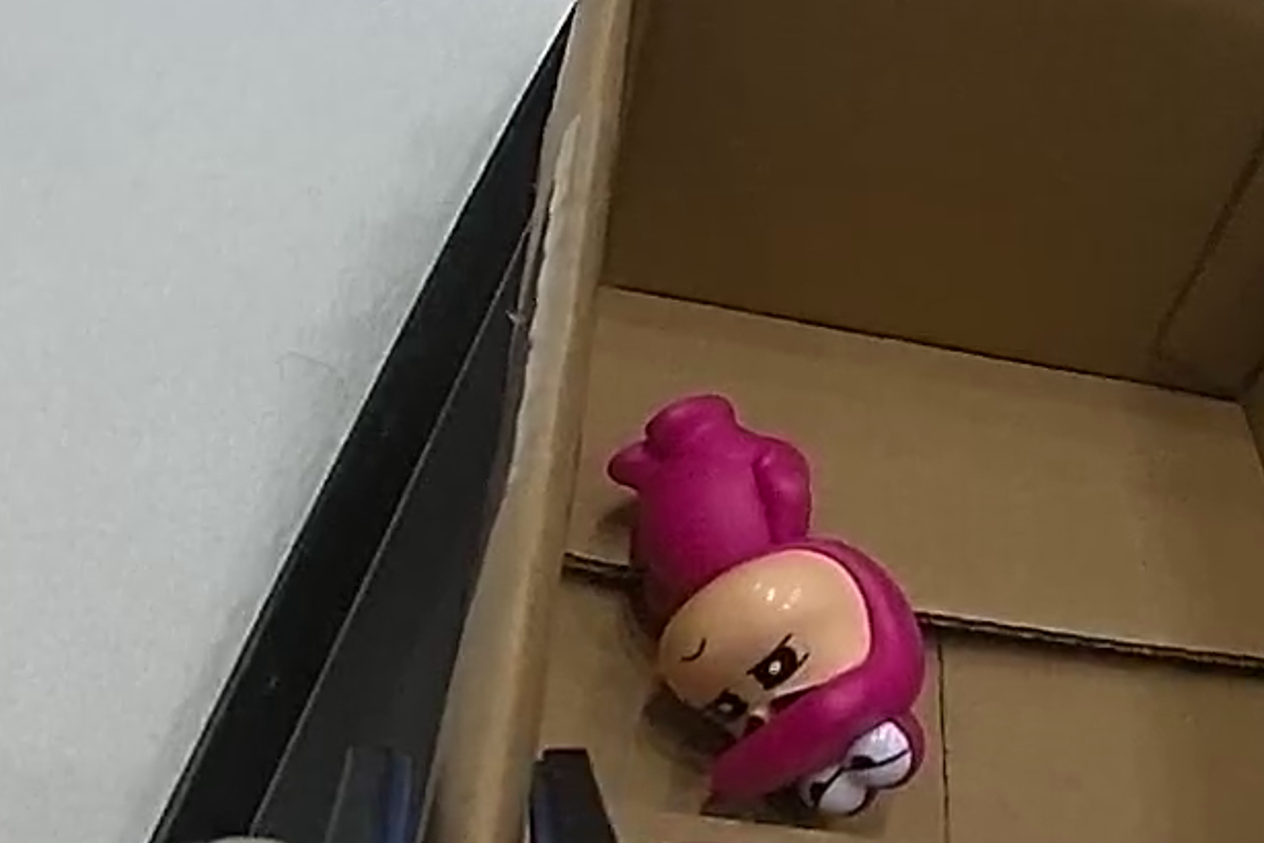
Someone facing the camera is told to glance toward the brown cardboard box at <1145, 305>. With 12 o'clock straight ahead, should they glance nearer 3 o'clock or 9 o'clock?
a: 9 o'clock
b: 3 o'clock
a
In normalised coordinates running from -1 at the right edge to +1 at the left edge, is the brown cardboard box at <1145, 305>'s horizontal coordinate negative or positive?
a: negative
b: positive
a
